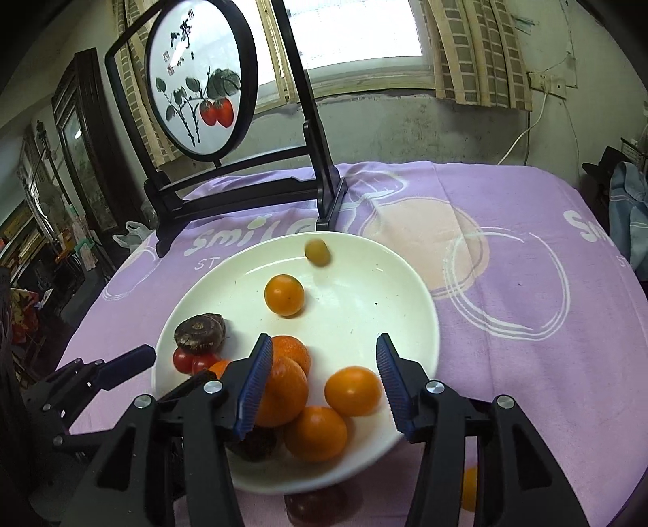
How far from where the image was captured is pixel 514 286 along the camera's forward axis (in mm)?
188

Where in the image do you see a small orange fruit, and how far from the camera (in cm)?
(284, 294), 22.0 cm

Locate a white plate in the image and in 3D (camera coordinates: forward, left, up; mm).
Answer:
[389, 284], at (223, -58, -8)

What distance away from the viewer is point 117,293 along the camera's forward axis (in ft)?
1.135

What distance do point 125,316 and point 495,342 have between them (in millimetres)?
473

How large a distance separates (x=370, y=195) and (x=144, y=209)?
1.473 meters

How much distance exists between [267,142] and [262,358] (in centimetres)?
102.5

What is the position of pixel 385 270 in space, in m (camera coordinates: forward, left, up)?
(0.228, -0.056, 0.005)

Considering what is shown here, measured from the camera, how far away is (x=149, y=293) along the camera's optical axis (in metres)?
0.324

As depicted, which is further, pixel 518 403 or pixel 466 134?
pixel 466 134

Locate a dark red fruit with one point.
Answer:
(314, 507)

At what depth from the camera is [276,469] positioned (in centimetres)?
12.5

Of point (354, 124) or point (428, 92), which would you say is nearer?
point (428, 92)

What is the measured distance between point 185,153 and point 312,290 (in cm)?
35.0

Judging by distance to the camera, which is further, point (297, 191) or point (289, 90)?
point (289, 90)

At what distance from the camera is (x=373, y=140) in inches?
32.83

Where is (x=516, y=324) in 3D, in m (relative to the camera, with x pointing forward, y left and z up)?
(0.163, -0.163, -0.041)

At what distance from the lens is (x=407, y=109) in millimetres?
710

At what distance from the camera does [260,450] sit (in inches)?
4.85

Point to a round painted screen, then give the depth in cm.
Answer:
(199, 81), 23.2 cm

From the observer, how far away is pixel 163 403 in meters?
0.069
